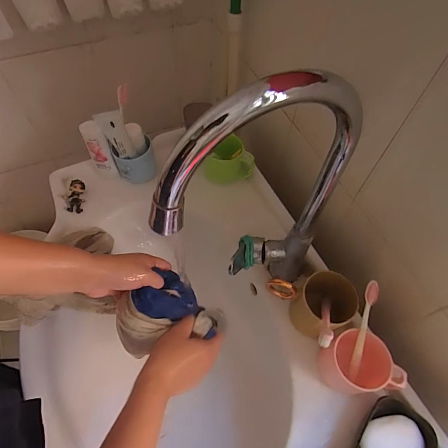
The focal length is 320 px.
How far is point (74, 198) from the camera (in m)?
0.625
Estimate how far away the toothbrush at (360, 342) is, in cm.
45.0
